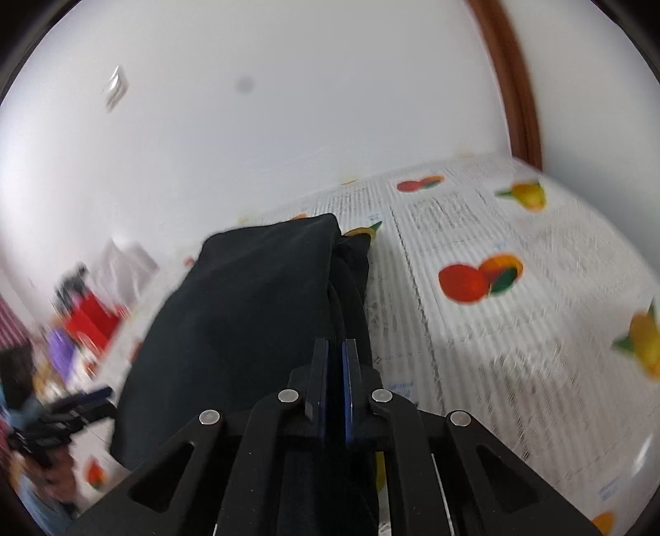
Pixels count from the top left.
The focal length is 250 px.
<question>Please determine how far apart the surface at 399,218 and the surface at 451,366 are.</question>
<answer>They're about 21.0 cm apart.</answer>
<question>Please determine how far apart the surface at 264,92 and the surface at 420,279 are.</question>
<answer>They're about 43.5 cm apart.</answer>
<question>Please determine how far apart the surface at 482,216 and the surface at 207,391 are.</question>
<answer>They're about 31.4 cm apart.</answer>
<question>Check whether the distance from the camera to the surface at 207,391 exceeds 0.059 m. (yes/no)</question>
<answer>yes</answer>
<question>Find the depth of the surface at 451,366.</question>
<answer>Roughly 15.2 cm.</answer>
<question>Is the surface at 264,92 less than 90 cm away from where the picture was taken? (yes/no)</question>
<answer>yes</answer>
